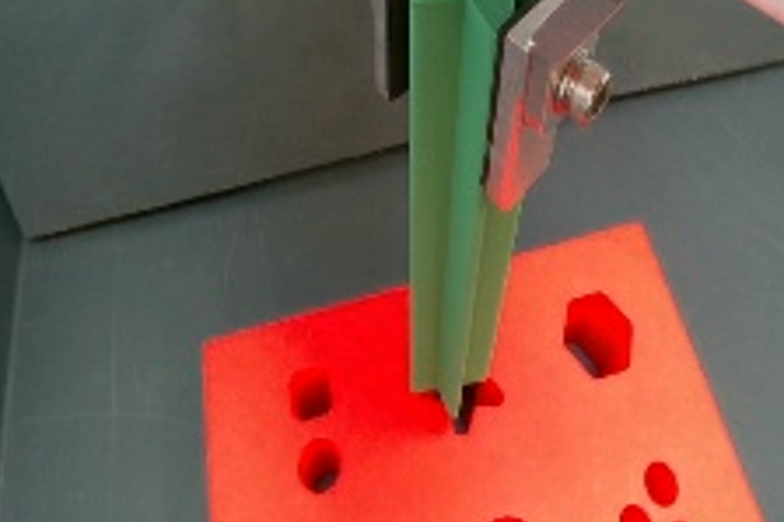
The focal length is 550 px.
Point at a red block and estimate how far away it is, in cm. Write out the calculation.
Pixel: (607, 464)
Edges: (208, 450), (733, 450)
Span in the image = 733 - 208 = 525 px
Actual span ≈ 23.5 cm
Distance from the camera = focal length × actual span / span in the image = 550 × 23.5 / 525 = 24.6 cm
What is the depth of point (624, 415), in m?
0.252
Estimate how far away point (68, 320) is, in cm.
30.9
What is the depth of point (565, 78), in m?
0.109
